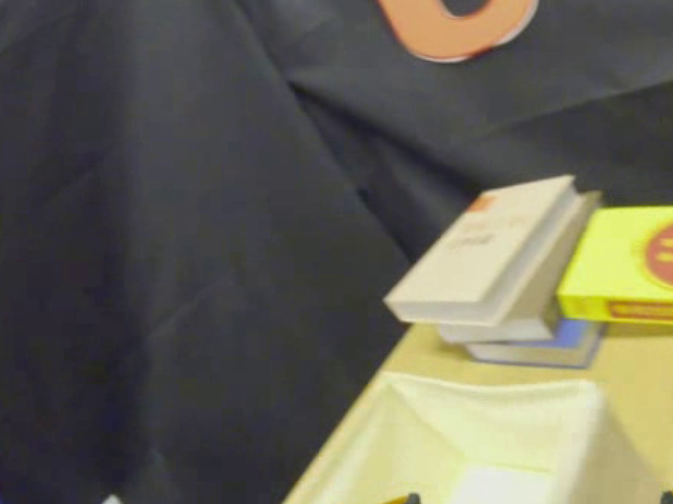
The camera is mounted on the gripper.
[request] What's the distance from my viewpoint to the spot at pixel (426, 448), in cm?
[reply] 38.9 cm
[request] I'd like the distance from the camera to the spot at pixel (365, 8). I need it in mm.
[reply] 933 mm
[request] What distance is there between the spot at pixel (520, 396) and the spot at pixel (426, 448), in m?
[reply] 0.158 m
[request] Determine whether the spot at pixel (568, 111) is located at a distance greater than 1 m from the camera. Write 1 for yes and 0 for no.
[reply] 0
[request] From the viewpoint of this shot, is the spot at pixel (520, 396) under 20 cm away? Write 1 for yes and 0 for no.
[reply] 0
